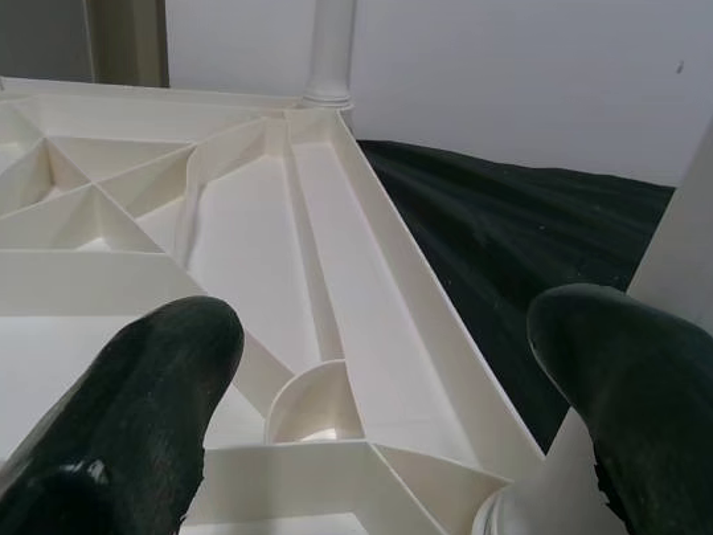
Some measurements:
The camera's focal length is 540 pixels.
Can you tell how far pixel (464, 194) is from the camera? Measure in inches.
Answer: 16.5 inches.
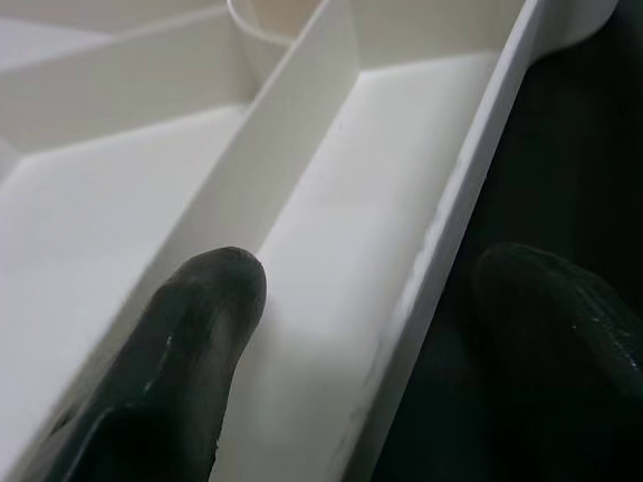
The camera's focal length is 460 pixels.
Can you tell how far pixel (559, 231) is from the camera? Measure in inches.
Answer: 4.5 inches.
